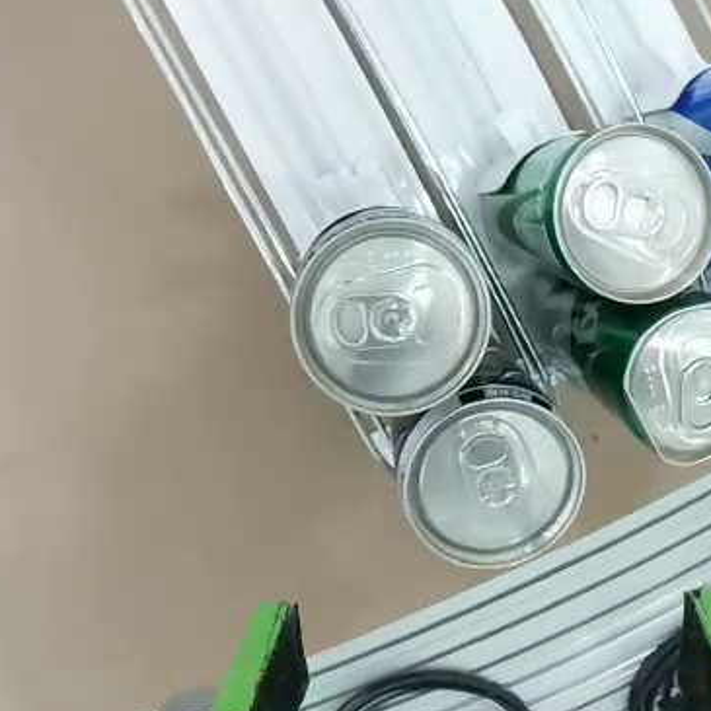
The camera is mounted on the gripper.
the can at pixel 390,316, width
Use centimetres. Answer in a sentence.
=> The can at pixel 390,316 has a width of 5 centimetres.
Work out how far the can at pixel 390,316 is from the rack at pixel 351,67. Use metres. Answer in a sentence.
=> The distance of the can at pixel 390,316 from the rack at pixel 351,67 is about 0.17 metres.
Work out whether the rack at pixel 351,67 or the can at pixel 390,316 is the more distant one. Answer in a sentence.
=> Checking the rack at pixel 351,67 against the can at pixel 390,316, the farther from the camera turns out to be the rack.
